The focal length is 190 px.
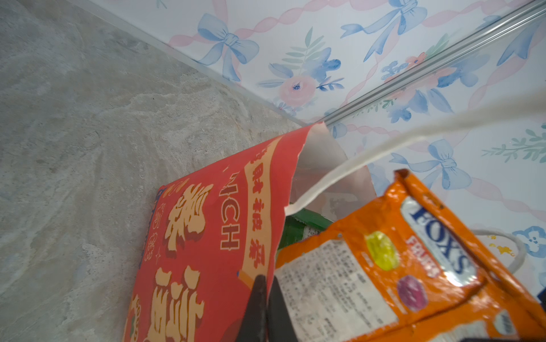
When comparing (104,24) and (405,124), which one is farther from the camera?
(405,124)

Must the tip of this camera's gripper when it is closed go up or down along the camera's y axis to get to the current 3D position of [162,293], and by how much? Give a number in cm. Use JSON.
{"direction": "down", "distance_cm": 3.6}

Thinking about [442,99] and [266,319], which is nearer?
[266,319]

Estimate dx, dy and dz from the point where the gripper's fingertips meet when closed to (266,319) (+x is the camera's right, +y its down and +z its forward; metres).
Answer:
(0.000, -0.003, -0.026)

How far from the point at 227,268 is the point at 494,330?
0.14 metres

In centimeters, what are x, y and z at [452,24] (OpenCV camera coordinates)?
(47.5, -36.3, 49.5)

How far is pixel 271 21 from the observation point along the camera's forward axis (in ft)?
1.35

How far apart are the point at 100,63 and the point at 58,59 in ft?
0.15

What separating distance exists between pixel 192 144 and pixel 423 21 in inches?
24.35

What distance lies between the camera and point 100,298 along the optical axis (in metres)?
0.23

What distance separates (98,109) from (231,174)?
0.28m

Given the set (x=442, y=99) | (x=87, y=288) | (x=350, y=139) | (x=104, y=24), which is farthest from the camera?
(x=350, y=139)

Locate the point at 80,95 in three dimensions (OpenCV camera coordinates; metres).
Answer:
(-0.259, -0.104, 0.263)

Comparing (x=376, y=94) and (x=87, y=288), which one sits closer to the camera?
(x=87, y=288)

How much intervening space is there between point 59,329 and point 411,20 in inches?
31.51

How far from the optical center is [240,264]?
0.310ft

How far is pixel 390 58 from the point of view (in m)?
0.57

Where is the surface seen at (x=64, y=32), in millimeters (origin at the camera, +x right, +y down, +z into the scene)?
(-288, -188, 269)

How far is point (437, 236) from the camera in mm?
108

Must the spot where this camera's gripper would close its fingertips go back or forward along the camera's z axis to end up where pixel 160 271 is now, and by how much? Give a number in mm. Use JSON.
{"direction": "forward", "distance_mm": 72}

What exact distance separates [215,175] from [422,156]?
699 mm

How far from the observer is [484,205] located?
1.662ft

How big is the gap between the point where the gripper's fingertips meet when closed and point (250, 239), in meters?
0.02

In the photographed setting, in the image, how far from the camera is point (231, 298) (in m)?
0.09

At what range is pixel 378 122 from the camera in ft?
2.29

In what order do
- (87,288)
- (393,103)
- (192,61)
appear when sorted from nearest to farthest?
(87,288) → (192,61) → (393,103)

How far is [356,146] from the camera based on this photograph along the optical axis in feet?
2.43
